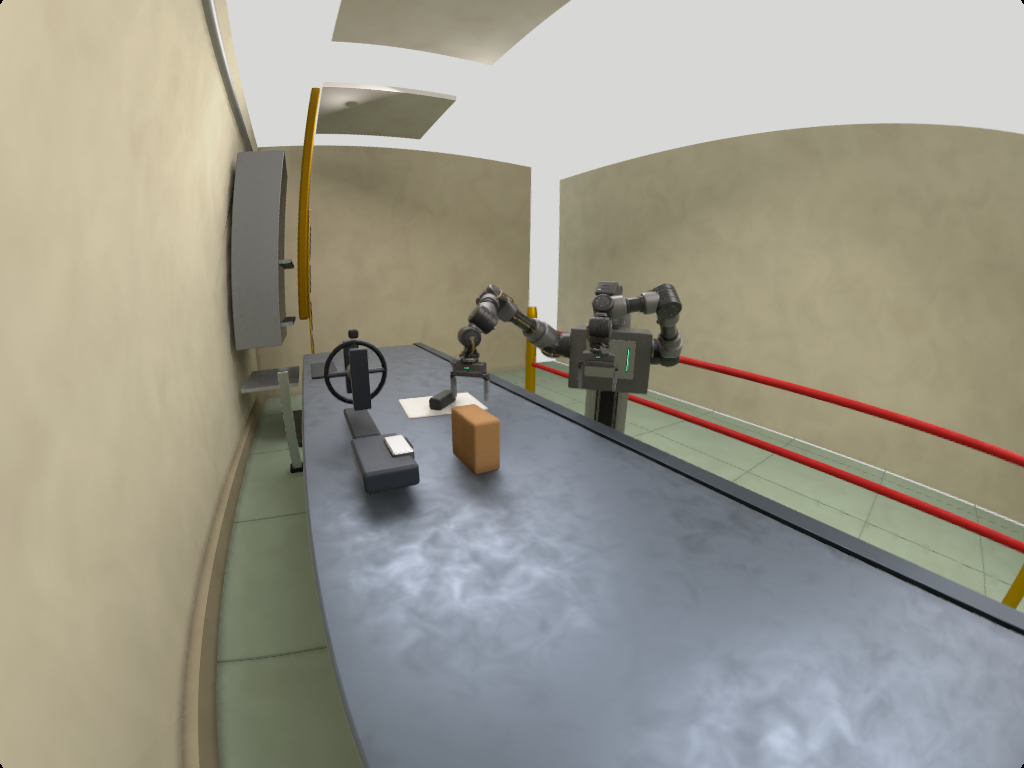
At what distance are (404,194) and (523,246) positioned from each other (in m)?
1.827

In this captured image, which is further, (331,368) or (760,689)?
(331,368)

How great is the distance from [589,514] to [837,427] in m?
3.344

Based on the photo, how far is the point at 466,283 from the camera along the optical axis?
491.4cm

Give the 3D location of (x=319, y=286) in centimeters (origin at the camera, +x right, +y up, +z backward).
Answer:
(-223.7, 113.3, -398.5)

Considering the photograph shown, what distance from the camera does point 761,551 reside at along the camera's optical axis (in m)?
0.549

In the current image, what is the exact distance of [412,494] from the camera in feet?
2.537

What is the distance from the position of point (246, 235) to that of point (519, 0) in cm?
249.7

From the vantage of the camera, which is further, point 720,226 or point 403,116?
point 720,226

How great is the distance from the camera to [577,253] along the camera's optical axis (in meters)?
5.487

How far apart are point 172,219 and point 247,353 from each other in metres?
2.391

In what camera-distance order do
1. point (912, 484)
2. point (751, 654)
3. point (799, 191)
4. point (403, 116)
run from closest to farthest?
point (751, 654)
point (912, 484)
point (799, 191)
point (403, 116)

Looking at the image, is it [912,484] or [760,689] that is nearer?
[760,689]

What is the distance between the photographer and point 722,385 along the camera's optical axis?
3.689 metres

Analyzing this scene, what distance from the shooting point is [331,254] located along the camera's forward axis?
3964mm

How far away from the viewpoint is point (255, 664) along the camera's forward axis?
88.9 centimetres

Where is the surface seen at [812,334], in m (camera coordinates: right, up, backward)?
(2.732, 0.450, -2.729)

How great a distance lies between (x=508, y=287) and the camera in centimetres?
523.7

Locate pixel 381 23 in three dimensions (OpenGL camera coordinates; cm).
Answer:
(-80.9, 223.6, -153.5)

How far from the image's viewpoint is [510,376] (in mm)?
5189

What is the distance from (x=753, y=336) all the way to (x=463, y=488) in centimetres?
360.6

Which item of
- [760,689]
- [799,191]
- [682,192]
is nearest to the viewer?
[760,689]

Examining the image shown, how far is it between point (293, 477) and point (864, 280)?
15.444ft
